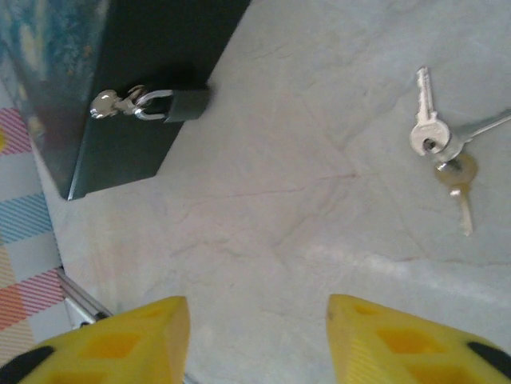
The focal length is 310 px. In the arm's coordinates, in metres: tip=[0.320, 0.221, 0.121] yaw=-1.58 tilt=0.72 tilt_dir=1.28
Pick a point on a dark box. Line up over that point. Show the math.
Dark box: pixel (128, 152)
Going straight down, the gripper lands at: (383, 213)
Offset right in the image ≈ -0.188 m
Offset up in the image ≈ 0.024 m
Image right, in the arm's axes = (cos(yaw), sin(yaw)) = (cos(-1.58), sin(-1.58)) = (-0.009, -1.000)
Image up, in the arm's axes = (-sin(yaw), cos(yaw)) = (1.000, -0.009)
Move = offset right × image right + offset up × image up = -0.188 × (-0.009, -1.000) + 0.024 × (1.000, -0.009) = (0.026, 0.188) m
Target = tip + move = (0.320, 0.221) + (0.026, 0.188) = (0.346, 0.409) m
Distance to move = √(0.026² + 0.188²) = 0.190 m
Already lined up (within 0.02 m)? 0.190 ≥ 0.02, so no
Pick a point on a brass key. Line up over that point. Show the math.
Brass key: pixel (458, 185)
Going straight down, the gripper lands at: (383, 213)
Offset right in the image ≈ 0.033 m
Offset up in the image ≈ 0.021 m
Image right, in the arm's axes = (cos(yaw), sin(yaw)) = (cos(-1.58), sin(-1.58)) = (-0.009, -1.000)
Image up, in the arm's axes = (-sin(yaw), cos(yaw)) = (1.000, -0.009)
Move = offset right × image right + offset up × image up = 0.033 × (-0.009, -1.000) + 0.021 × (1.000, -0.009) = (0.021, -0.033) m
Target = tip + move = (0.320, 0.221) + (0.021, -0.033) = (0.341, 0.188) m
Distance to move = √(0.021² + (-0.033)²) = 0.039 m
Already lined up (within 0.02 m)? 0.039 ≥ 0.02, so no
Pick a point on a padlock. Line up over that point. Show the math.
Padlock: pixel (188, 103)
Going straight down, the gripper lands at: (383, 213)
Offset right in the image ≈ -0.135 m
Offset up in the image ≈ 0.061 m
Image right, in the arm's axes = (cos(yaw), sin(yaw)) = (cos(-1.58), sin(-1.58)) = (-0.009, -1.000)
Image up, in the arm's axes = (-sin(yaw), cos(yaw)) = (1.000, -0.009)
Move = offset right × image right + offset up × image up = -0.135 × (-0.009, -1.000) + 0.061 × (1.000, -0.009) = (0.062, 0.134) m
Target = tip + move = (0.320, 0.221) + (0.062, 0.134) = (0.382, 0.355) m
Distance to move = √(0.062² + 0.134²) = 0.148 m
Already lined up (within 0.02 m)? 0.148 ≥ 0.02, so no
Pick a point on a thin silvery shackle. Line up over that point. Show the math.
Thin silvery shackle: pixel (148, 105)
Going straight down, the gripper lands at: (383, 213)
Offset right in the image ≈ -0.143 m
Offset up in the image ≈ 0.060 m
Image right, in the arm's axes = (cos(yaw), sin(yaw)) = (cos(-1.58), sin(-1.58)) = (-0.009, -1.000)
Image up, in the arm's axes = (-sin(yaw), cos(yaw)) = (1.000, -0.009)
Move = offset right × image right + offset up × image up = -0.143 × (-0.009, -1.000) + 0.060 × (1.000, -0.009) = (0.061, 0.142) m
Target = tip + move = (0.320, 0.221) + (0.061, 0.142) = (0.381, 0.363) m
Distance to move = √(0.061² + 0.142²) = 0.155 m
Already lined up (within 0.02 m)? 0.155 ≥ 0.02, so no
